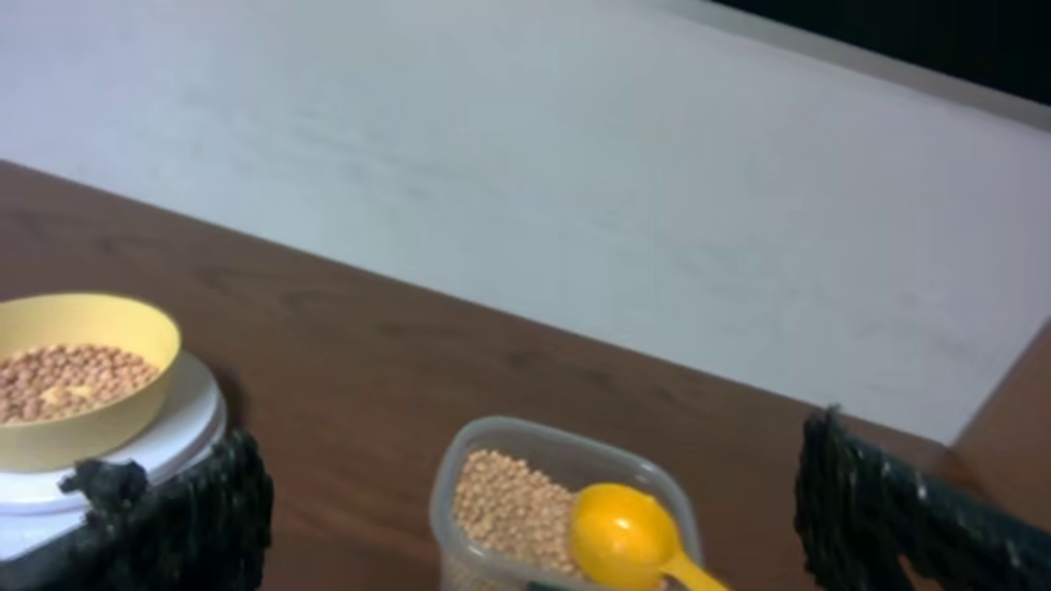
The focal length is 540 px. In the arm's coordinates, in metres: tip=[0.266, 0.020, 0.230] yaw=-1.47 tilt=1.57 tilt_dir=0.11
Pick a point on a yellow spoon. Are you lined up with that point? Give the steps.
Yellow spoon: at (626, 547)
Where the gripper would land if lowered vertically: below the image
Error right in the image ≈ 0.108 m
Error up in the image ≈ 0.149 m
Image right, in the arm's axes = (cos(yaw), sin(yaw)) = (cos(-1.47), sin(-1.47)) = (0.101, -0.995)
Image up, in the arm's axes = (-sin(yaw), cos(yaw)) = (0.995, 0.101)
Move = error right × image right + error up × image up = 0.108 × (0.101, -0.995) + 0.149 × (0.995, 0.101) = (0.159, -0.092) m
Target = tip + move = (0.266, 0.020) + (0.159, -0.092) = (0.425, -0.072) m
Distance to move = √(0.159² + (-0.092)²) = 0.184 m
Lined up (within 0.02 m)? 0.184 ≥ 0.02, so no
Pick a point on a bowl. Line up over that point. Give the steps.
Bowl: at (63, 319)
Where the gripper would land if lowered vertically: below the image
Error right in the image ≈ -0.260 m
Error up in the image ≈ 0.221 m
Image right, in the arm's axes = (cos(yaw), sin(yaw)) = (cos(-1.47), sin(-1.47)) = (0.101, -0.995)
Image up, in the arm's axes = (-sin(yaw), cos(yaw)) = (0.995, 0.101)
Move = error right × image right + error up × image up = -0.260 × (0.101, -0.995) + 0.221 × (0.995, 0.101) = (0.194, 0.281) m
Target = tip + move = (0.266, 0.020) + (0.194, 0.281) = (0.460, 0.301) m
Distance to move = √(0.194² + 0.281²) = 0.341 m
Lined up before the move (within 0.02 m)? 0.341 ≥ 0.02, so no
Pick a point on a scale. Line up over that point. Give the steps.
Scale: at (41, 511)
Where the gripper would land if lowered vertically: below the image
Error right in the image ≈ -0.204 m
Error up in the image ≈ 0.128 m
Image right, in the arm's axes = (cos(yaw), sin(yaw)) = (cos(-1.47), sin(-1.47)) = (0.101, -0.995)
Image up, in the arm's axes = (-sin(yaw), cos(yaw)) = (0.995, 0.101)
Move = error right × image right + error up × image up = -0.204 × (0.101, -0.995) + 0.128 × (0.995, 0.101) = (0.107, 0.216) m
Target = tip + move = (0.266, 0.020) + (0.107, 0.216) = (0.373, 0.236) m
Distance to move = √(0.107² + 0.216²) = 0.241 m
Lined up before the move (within 0.02 m)? 0.241 ≥ 0.02, so no
